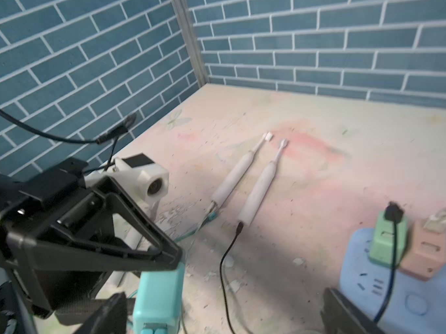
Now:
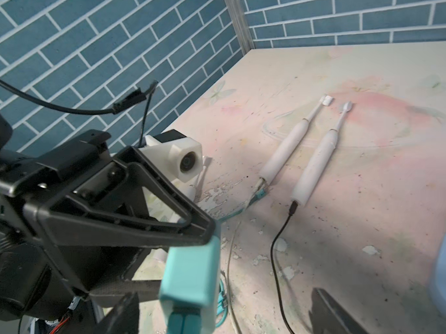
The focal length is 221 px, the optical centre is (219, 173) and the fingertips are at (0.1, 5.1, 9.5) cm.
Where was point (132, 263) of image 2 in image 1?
[98, 283]
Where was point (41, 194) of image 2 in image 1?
[26, 223]
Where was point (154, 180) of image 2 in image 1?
[129, 210]
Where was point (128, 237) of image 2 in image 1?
[106, 263]
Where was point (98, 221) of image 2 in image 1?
[80, 249]
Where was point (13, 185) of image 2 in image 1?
out of view
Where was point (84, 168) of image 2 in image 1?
[64, 197]
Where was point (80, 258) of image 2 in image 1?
[51, 280]
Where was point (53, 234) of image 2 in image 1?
[35, 260]
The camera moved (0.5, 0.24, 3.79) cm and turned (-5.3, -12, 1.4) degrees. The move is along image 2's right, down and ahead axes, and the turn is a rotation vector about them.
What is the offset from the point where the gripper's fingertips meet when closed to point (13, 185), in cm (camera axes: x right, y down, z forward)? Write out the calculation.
In image 1: out of view, so can't triangulate
Depth: about 11.2 cm
Right of the camera = (x - centre x) * depth / focal length = (13 - 219) * 11.2 / 221 = -10.4 cm
Down from the camera = (y - centre y) * depth / focal length = (185 - 173) * 11.2 / 221 = 0.6 cm
Offset = (right, down, depth) - fingertips = (-10.4, 0.6, 11.2) - (0.1, 5.1, 9.5) = (-10.5, -4.5, 1.7) cm
Between the fingers? no
